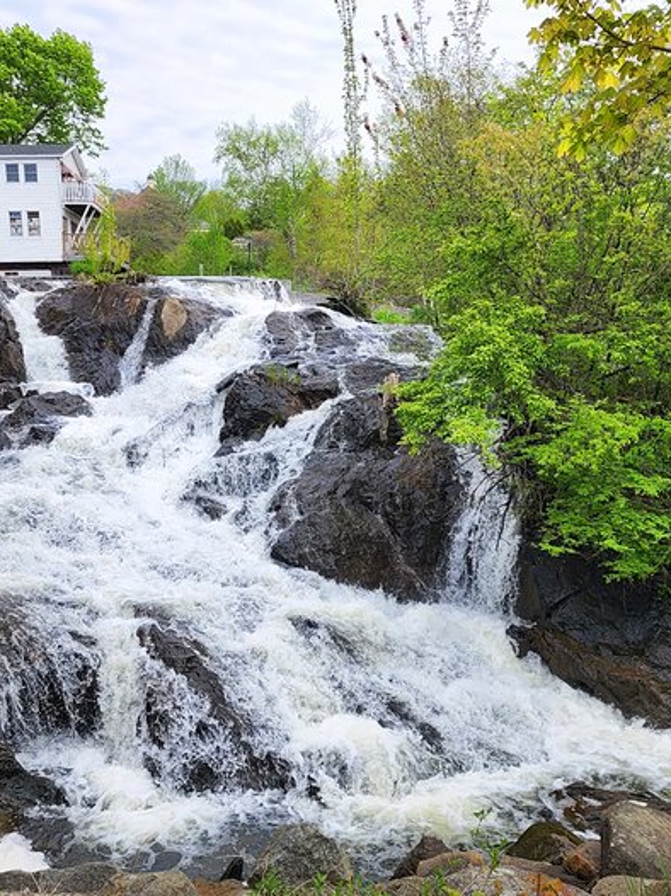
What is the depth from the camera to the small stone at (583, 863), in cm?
498.4
